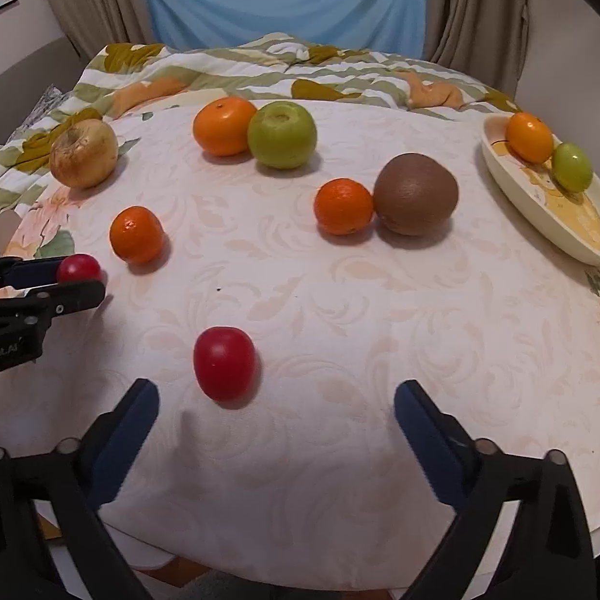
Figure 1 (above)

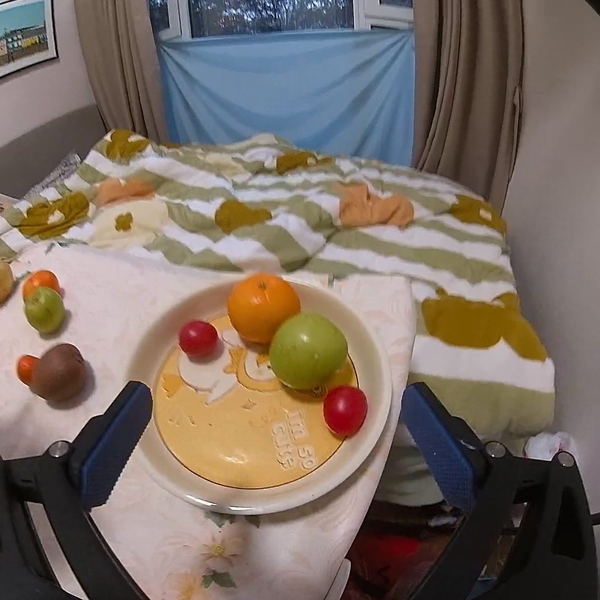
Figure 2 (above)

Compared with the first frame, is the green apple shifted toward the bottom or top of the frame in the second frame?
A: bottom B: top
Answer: A
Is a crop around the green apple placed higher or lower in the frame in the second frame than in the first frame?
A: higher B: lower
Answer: B
